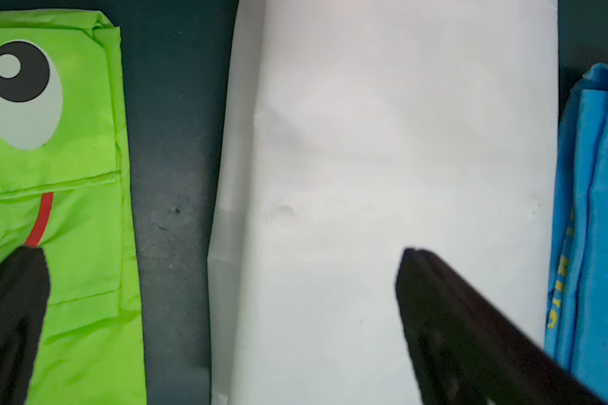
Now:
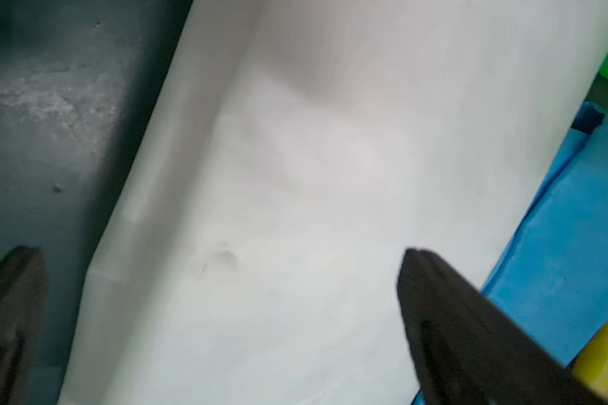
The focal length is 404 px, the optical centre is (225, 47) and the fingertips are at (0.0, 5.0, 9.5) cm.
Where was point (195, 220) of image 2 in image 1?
[258, 186]
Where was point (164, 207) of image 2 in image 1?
[243, 195]
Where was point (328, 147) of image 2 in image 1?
[334, 122]
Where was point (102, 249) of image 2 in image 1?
[214, 239]
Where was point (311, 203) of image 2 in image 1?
[337, 161]
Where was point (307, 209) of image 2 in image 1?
[335, 166]
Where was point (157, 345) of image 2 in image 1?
[256, 282]
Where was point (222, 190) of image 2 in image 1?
[269, 161]
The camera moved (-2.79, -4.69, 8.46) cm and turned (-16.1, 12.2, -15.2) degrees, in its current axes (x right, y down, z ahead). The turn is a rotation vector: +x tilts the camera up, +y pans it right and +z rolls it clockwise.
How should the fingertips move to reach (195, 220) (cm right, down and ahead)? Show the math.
In image 1: (258, 186)
Lens distortion: small
With the camera's turn undone = (258, 186) rotated by (16.1, -12.2, 15.2) degrees = (151, 62)
Parallax in y = 62 − 220 = -158 px
Pixels from centre = 62 − 47 = 15 px
Depth = (focal length × move down − pixels from centre × move ahead) / parallax = (404 × (-4.69) − 15 × 8.46) / (-158) = (-1894.76 − 126.9) / (-158) = -2021.66 / (-158) = 12.8 cm
Right of the camera ≈ -0.9 cm
Down from the camera ≈ 5.2 cm
From the fingertips = (right, down, depth) − fingertips = (-0.9, 5.2, 12.8) − (0.0, 5.0, 9.5) = (-0.9, 0.2, 3.3) cm
Between the fingers? no
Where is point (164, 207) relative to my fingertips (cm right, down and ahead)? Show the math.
In image 1: (243, 195)
Lens distortion: small
With the camera's turn undone = (243, 195) rotated by (16.1, -12.2, 15.2) degrees = (135, 66)
Parallax in y = 66 − 207 = -141 px
Pixels from centre = 66 − 47 = 19 px
Depth = (focal length × move down − pixels from centre × move ahead) / parallax = (404 × (-4.69) − 19 × 8.46) / (-141) = (-1894.76 − 160.74) / (-141) = -2055.5 / (-141) = 14.6 cm
Right of the camera ≈ -2.2 cm
Down from the camera ≈ 5.4 cm
From the fingertips = (right, down, depth) − fingertips = (-2.2, 5.4, 14.6) − (0.0, 5.0, 9.5) = (-2.2, 0.4, 5.1) cm
Between the fingers? no
